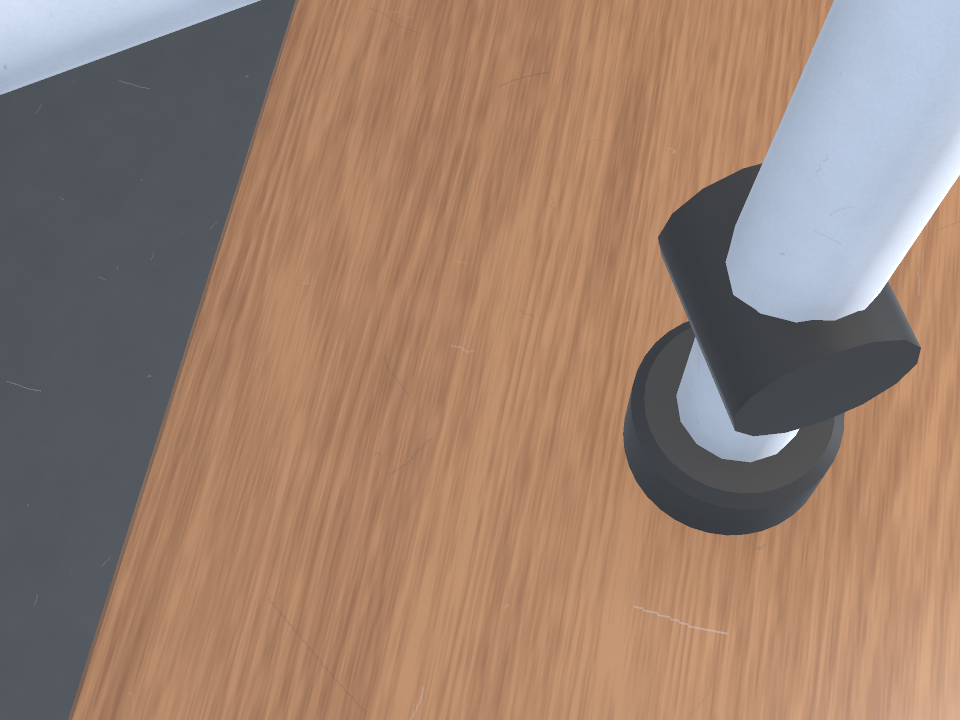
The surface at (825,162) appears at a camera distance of 0.295m.
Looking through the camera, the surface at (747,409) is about 0.361m away.
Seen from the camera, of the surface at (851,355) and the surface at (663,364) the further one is the surface at (663,364).
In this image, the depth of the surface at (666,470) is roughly 0.438m.
